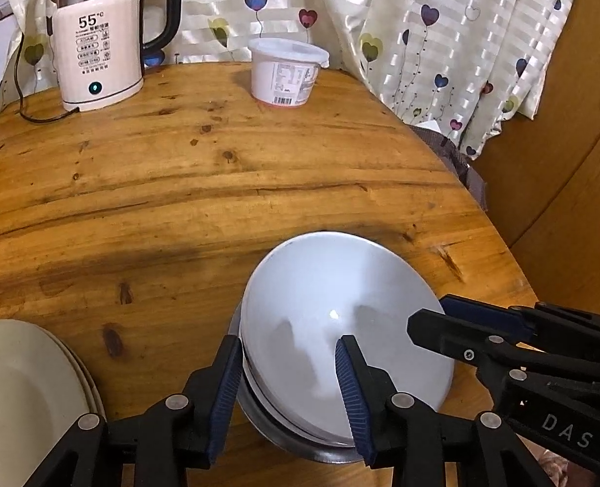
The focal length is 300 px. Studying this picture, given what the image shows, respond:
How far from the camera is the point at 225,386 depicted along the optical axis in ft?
0.274

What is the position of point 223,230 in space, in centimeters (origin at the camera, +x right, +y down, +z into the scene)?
(-6.5, -1.2, 25.0)

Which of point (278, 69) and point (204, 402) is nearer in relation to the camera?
point (204, 402)

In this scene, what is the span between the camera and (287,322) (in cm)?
13.9

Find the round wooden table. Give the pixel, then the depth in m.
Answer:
(190,193), 0.269 m

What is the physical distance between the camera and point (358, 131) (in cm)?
41.9

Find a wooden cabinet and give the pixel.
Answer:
(583, 135)

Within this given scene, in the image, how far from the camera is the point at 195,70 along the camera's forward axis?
0.474 metres

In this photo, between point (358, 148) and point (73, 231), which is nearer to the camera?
point (73, 231)

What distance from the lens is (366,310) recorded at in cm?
16.1

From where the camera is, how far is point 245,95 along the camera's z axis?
425mm

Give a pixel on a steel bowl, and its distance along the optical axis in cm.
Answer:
(288, 439), 11.3 cm

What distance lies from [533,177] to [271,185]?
920mm

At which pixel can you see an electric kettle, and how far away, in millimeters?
(102, 41), 277 millimeters

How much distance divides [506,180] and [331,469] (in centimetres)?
104.8

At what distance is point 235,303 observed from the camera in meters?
0.210

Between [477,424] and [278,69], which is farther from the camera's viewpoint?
[278,69]

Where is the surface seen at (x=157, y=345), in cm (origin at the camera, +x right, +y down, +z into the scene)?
(-9.5, 6.7, 17.7)

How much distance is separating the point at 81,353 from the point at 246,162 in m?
0.243

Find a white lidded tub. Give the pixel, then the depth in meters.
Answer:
[286, 71], 0.364 meters

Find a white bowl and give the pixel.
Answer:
[338,311]

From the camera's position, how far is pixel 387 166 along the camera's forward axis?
371 millimetres

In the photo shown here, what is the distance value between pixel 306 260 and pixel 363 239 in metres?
0.035
